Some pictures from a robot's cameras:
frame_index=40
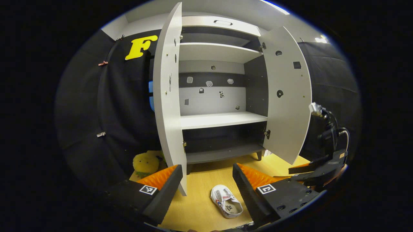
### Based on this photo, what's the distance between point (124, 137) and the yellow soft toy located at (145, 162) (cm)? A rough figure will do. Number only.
43

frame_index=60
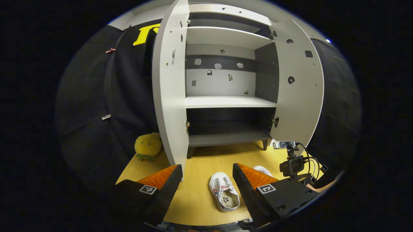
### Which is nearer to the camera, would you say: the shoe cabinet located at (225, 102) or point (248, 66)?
shoe cabinet located at (225, 102)

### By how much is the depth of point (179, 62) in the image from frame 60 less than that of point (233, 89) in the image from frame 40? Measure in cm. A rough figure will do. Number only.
44

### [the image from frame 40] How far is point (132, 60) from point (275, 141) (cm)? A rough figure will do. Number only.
119

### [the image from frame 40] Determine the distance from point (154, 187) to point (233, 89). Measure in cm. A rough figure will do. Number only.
76

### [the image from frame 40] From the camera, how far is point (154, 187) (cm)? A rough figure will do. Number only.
7

